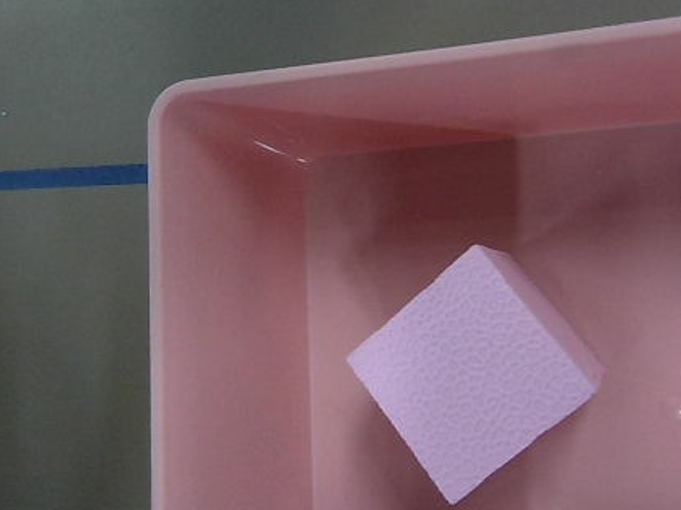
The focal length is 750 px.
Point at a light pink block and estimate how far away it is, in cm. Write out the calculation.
Location: (477, 367)
Edges: (417, 295), (530, 440)
Size in pixels = sqrt((530 - 417)^2 + (440 - 295)^2) = 184 px
Physical size: about 5.9 cm
Depth = focal length * physical size / size in pixels = 750 * 5.9 / 184 = 24.0 cm
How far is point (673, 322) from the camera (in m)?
0.288
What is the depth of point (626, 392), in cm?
29.0
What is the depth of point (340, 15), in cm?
34.6
